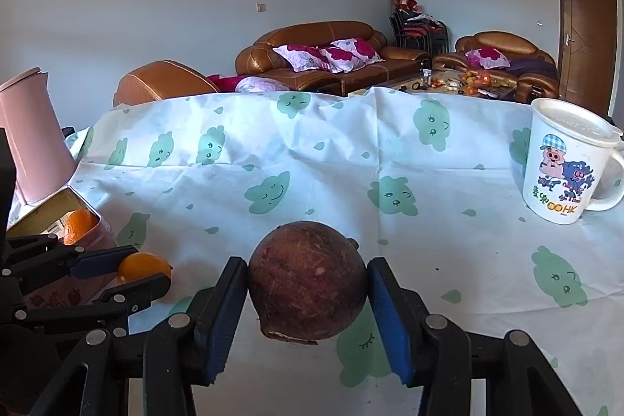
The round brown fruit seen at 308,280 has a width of 0.046 metres.
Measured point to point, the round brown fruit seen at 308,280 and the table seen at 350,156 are 0.245 metres apart.
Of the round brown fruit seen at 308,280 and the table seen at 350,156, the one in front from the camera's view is the round brown fruit.
